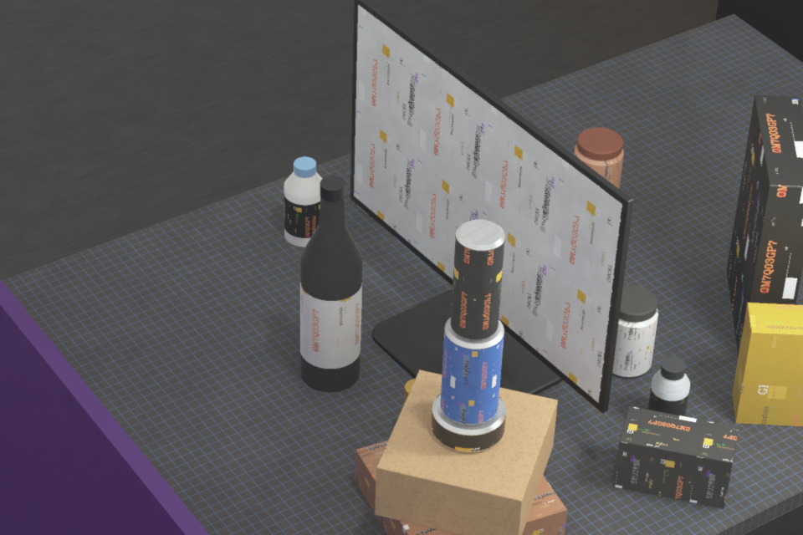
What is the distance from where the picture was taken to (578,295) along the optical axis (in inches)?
101.00

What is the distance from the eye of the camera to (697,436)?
2616 millimetres

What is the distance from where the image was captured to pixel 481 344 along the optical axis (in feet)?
7.93

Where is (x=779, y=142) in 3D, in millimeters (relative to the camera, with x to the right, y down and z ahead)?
(469, -155, 2724)

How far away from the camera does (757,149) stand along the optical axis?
2.76m

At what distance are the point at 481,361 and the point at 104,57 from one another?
2.29 metres

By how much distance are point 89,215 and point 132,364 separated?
1369mm

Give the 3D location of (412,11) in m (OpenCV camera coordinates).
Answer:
(0.024, -0.550, 4.720)

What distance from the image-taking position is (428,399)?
8.450 feet

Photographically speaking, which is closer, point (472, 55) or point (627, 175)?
point (627, 175)

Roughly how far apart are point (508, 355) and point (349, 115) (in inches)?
65.34

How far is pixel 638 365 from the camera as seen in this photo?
2794 millimetres

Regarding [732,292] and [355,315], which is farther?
[732,292]

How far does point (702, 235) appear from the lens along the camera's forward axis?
9.994ft

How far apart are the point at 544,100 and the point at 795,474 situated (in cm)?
83.2

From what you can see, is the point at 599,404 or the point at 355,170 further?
the point at 355,170

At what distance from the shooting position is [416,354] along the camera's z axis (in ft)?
9.24
